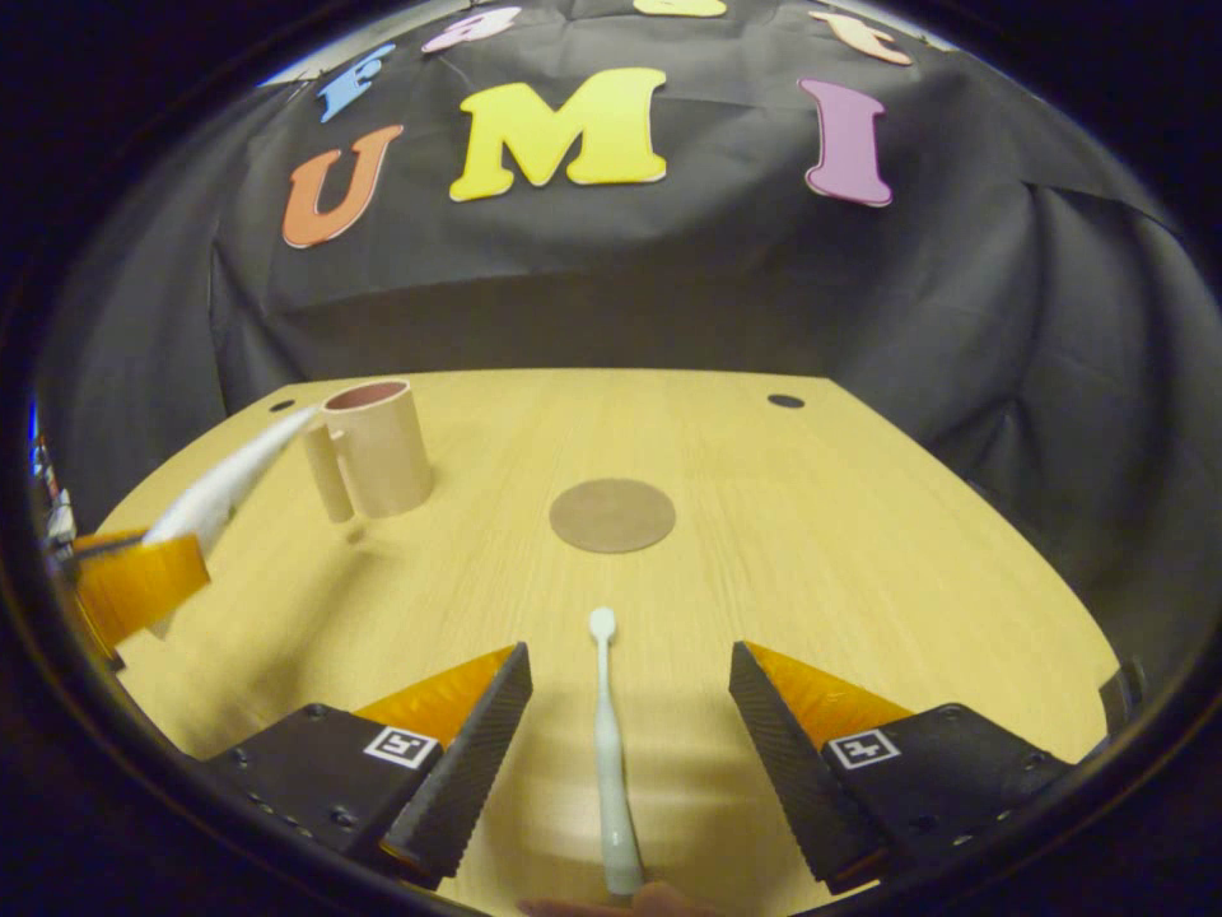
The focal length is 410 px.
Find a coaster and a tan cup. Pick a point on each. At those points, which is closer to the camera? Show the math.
Coaster: pixel (614, 511), depth ≈ 27.5 cm
Tan cup: pixel (364, 443), depth ≈ 21.7 cm
Depths: 21.7 < 27.5
Closer to the camera: tan cup
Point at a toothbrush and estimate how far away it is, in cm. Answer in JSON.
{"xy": [609, 736], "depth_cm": 12.5}
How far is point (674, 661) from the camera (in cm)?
16.6
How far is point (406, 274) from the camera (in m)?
0.552
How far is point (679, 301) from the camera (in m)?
0.579
